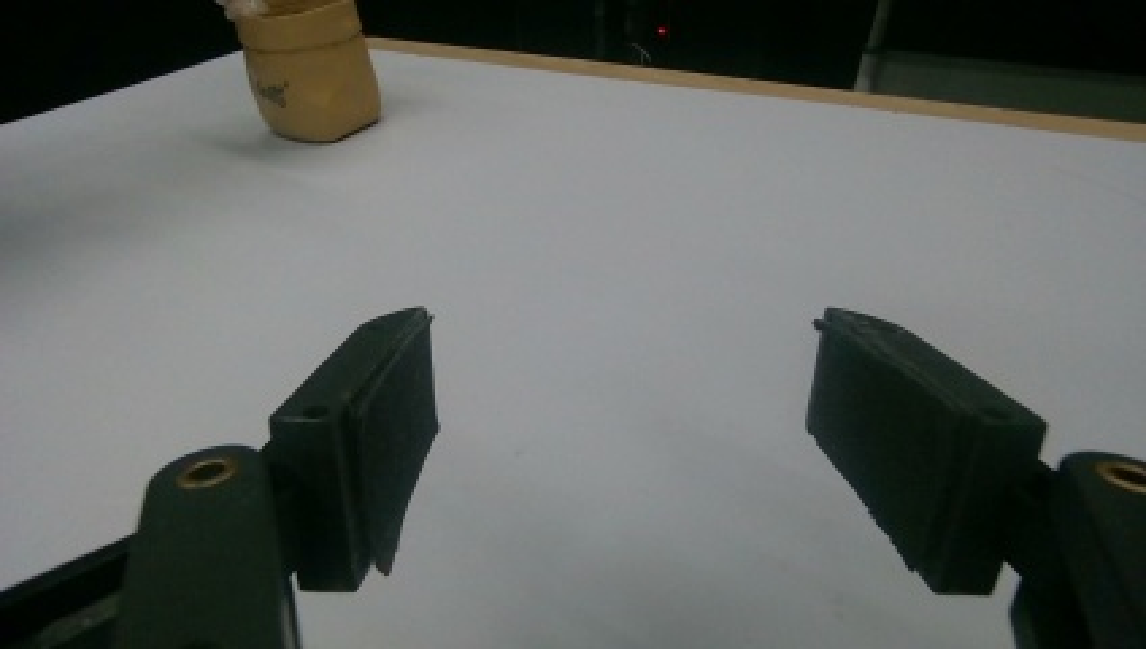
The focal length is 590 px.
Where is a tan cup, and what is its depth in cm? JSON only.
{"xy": [312, 77], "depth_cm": 35.8}
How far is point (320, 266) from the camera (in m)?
0.266
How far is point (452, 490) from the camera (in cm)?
16.7
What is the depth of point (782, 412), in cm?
18.1
